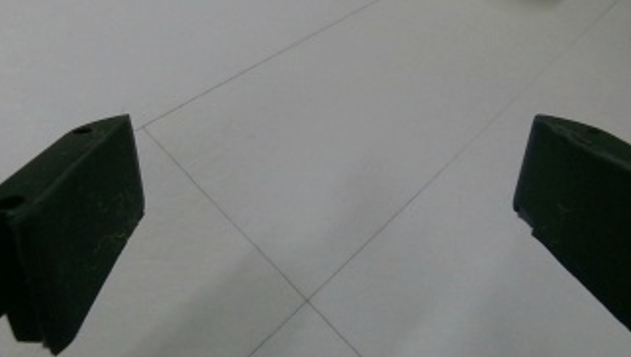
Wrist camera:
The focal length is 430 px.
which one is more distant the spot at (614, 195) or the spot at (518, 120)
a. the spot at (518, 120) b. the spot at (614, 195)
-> a
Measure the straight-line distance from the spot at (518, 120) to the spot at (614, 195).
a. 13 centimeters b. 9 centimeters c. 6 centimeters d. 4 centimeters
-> a
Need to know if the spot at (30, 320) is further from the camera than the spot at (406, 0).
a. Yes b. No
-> b
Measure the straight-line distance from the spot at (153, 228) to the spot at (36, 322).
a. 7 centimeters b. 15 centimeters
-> a
